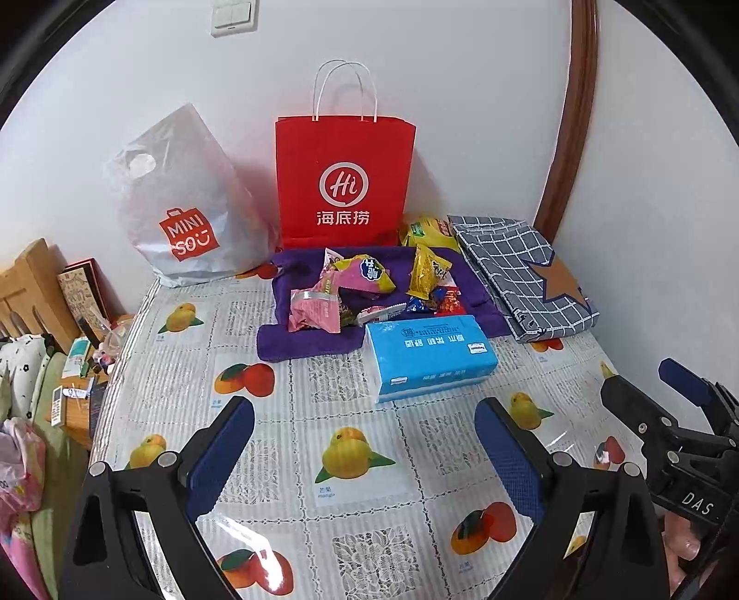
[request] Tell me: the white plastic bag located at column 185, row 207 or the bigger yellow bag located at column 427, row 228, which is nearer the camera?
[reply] white plastic bag
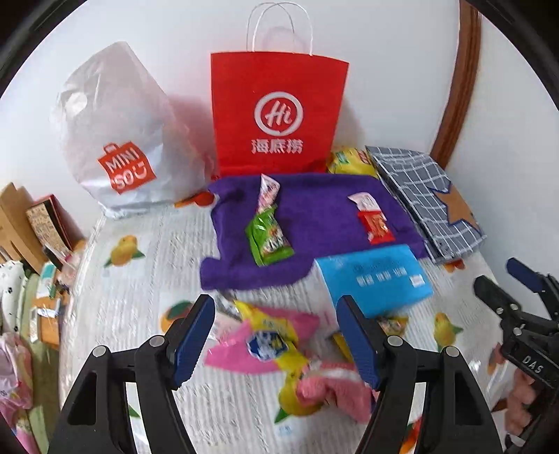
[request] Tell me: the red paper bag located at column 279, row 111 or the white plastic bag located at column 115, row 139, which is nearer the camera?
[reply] white plastic bag
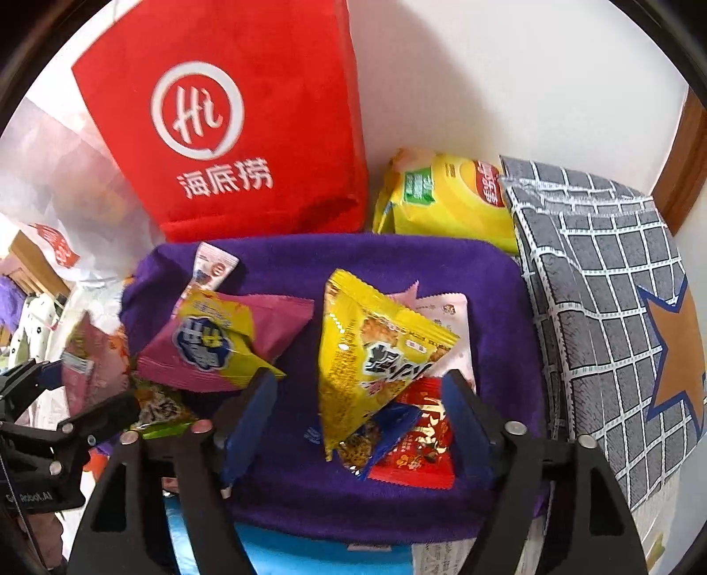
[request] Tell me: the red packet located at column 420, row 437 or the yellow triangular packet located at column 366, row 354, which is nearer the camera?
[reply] yellow triangular packet
